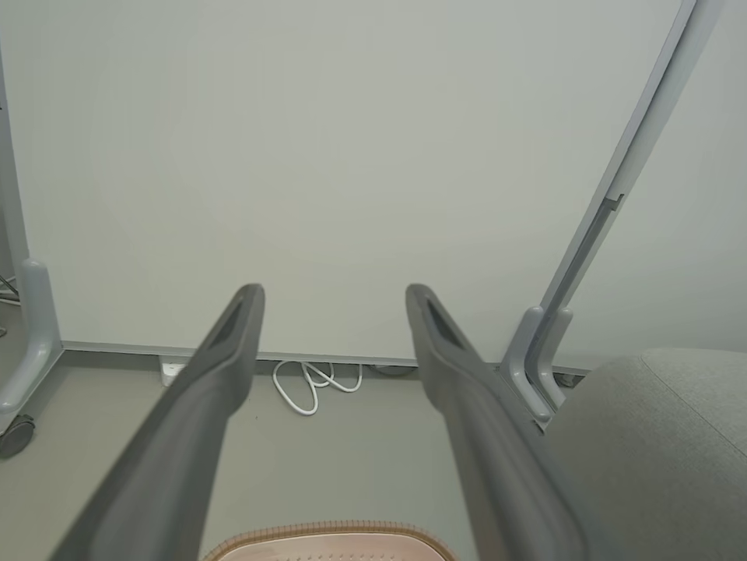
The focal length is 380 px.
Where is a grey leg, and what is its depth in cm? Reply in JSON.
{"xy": [42, 355], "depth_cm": 64.7}
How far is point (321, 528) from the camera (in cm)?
42.1
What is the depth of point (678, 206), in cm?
74.3
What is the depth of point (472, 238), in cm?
71.5
